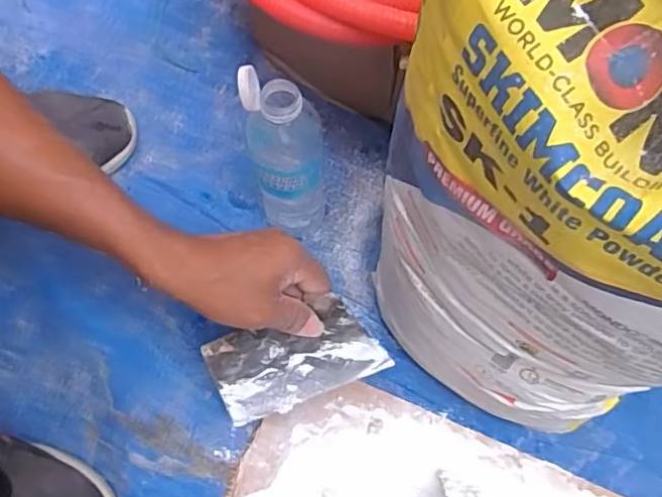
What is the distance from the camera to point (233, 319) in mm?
404

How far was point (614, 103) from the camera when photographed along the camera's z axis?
0.224m

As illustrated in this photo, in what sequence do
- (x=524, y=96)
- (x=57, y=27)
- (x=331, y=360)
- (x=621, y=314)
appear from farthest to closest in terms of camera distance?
(x=57, y=27) → (x=331, y=360) → (x=621, y=314) → (x=524, y=96)

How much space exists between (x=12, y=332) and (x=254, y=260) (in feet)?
1.082

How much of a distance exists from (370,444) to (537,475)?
15.7cm

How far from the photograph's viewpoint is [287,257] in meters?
0.415

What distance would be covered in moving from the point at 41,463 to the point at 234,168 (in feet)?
1.087

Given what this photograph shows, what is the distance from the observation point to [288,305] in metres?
0.425

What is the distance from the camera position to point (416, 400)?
1.852 feet

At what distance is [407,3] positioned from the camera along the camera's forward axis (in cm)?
44.5

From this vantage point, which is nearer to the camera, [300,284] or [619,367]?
[619,367]

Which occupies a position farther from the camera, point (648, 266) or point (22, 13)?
point (22, 13)

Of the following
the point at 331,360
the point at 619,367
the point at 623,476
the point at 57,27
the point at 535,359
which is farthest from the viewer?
the point at 57,27

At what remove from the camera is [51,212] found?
370 mm

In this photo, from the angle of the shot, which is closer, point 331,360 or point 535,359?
point 535,359

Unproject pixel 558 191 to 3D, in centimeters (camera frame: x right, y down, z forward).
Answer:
(8.7, -2.2, 22.8)

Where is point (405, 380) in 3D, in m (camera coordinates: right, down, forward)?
(0.072, 0.127, 0.569)

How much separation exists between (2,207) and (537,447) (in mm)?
492

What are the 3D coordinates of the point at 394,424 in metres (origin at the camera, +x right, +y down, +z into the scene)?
(0.060, 0.166, 0.556)

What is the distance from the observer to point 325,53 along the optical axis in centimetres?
66.5

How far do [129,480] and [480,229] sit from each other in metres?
0.398

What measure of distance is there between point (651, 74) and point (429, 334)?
0.264 metres

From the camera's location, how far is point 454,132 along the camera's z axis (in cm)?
27.9
